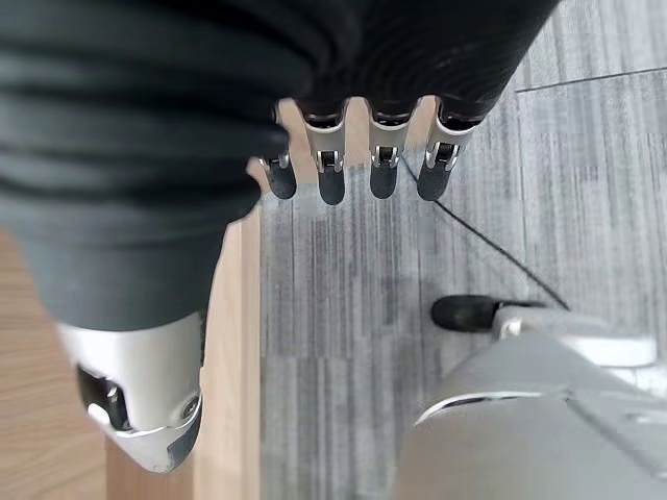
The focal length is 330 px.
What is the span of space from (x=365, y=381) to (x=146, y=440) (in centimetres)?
57.8

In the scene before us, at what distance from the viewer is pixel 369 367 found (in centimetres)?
61.1

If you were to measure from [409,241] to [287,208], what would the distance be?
26.7 cm

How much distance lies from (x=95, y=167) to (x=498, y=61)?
0.259ft

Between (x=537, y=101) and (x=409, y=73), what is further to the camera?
(x=537, y=101)

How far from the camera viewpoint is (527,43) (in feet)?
0.222

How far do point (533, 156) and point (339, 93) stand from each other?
60.2 centimetres

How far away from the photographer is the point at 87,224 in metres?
0.042

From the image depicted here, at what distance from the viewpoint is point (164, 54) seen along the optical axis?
0.038 metres

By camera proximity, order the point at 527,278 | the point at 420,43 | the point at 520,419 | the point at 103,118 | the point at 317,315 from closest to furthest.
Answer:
the point at 103,118 < the point at 420,43 < the point at 520,419 < the point at 527,278 < the point at 317,315

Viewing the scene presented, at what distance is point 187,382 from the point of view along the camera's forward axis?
0.229 feet

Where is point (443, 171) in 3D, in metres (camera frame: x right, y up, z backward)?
(0.059, 0.044, -0.154)

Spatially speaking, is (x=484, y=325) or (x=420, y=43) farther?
(x=484, y=325)

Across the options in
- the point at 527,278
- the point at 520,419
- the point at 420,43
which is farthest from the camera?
the point at 527,278

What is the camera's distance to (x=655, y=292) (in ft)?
1.559

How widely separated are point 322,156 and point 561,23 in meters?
0.678

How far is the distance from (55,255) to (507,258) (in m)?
0.611

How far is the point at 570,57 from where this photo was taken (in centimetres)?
54.0

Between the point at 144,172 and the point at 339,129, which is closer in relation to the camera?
the point at 144,172

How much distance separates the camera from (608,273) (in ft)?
1.632

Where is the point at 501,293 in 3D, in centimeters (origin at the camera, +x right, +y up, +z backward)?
(30.4, -4.5, -54.4)

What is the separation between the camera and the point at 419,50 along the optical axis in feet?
0.208

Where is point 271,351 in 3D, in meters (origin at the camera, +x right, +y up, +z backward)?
(-0.098, -0.180, -0.689)
